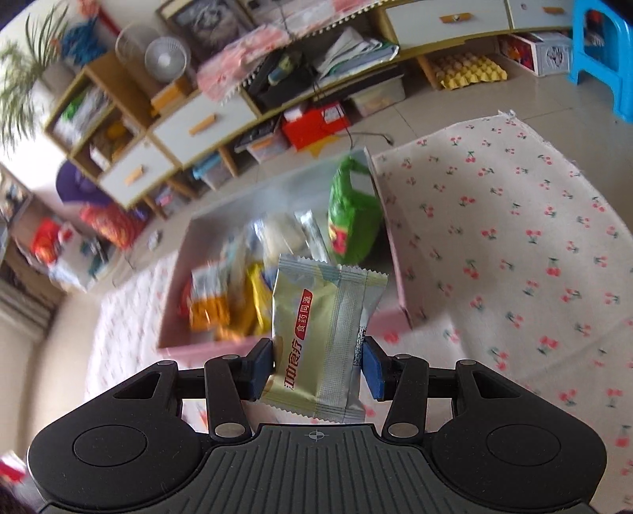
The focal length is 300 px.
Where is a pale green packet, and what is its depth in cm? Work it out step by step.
Pixel: (323, 336)
Endpoints: (304, 416), (334, 266)
Size in pixels = √((334 − 304)² + (416 − 266)²) = 153 px
Physical size ≈ 7.1 cm
Depth = focal length × physical size ÷ size in pixels = 300 × 7.1 ÷ 153 = 13.9 cm
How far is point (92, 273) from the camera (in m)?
1.46
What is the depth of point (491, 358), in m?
0.18
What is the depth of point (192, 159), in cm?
103.0
